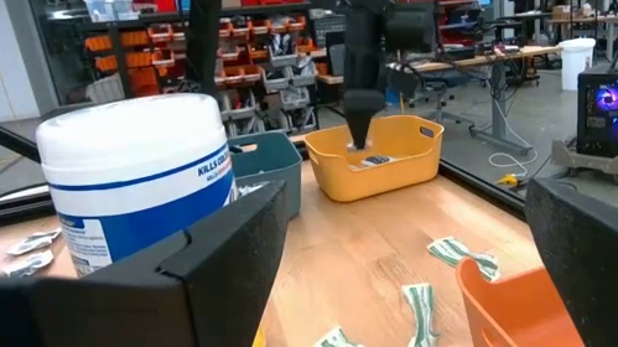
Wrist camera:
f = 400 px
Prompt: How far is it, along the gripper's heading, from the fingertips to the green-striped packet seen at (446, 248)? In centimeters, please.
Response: 26.9 cm.

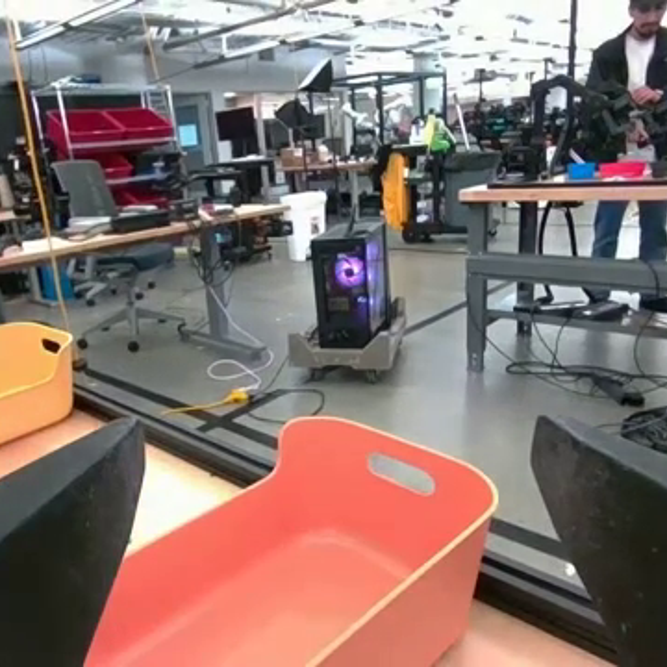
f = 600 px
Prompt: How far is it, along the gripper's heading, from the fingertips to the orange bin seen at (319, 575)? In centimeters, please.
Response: 18.3 cm.

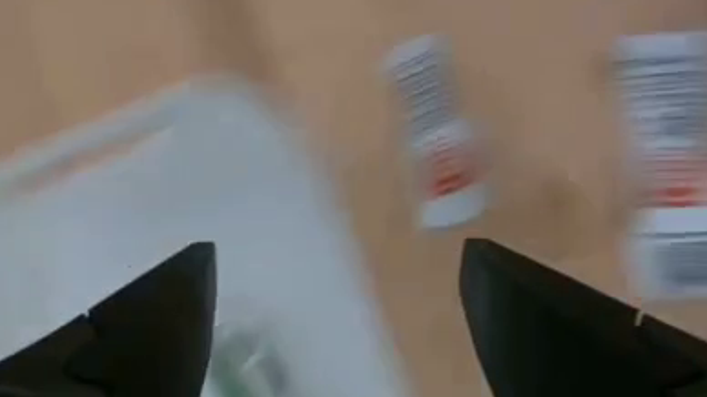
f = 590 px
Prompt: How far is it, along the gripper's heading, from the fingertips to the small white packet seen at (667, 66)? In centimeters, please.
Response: 8.5 cm.

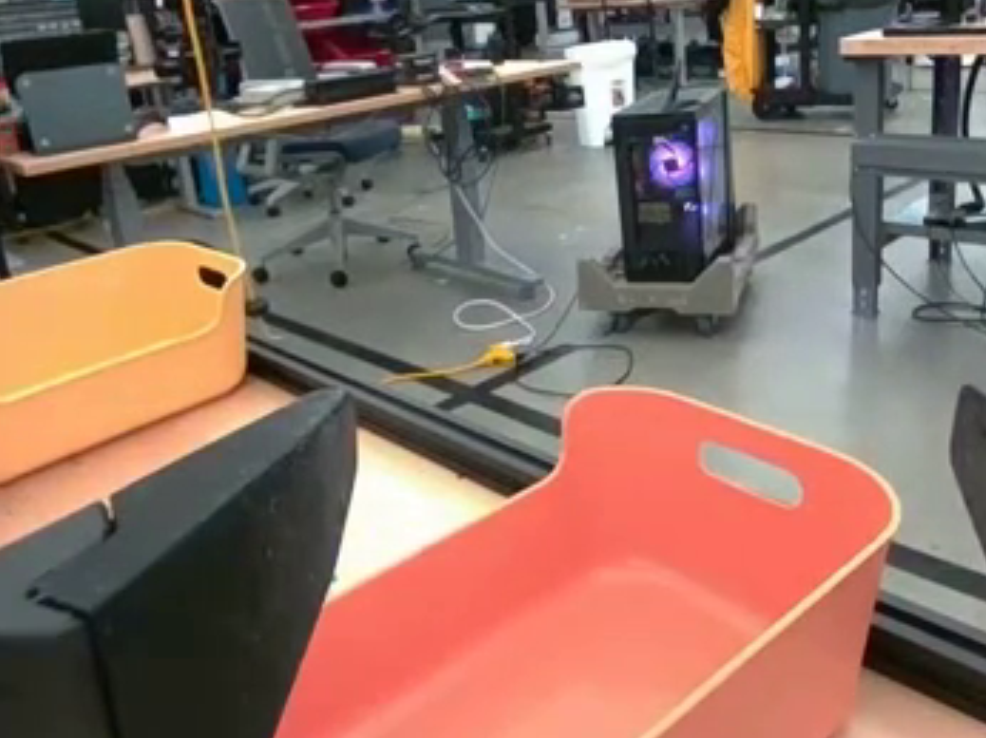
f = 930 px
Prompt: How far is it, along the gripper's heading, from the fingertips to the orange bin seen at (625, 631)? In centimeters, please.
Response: 18.3 cm.

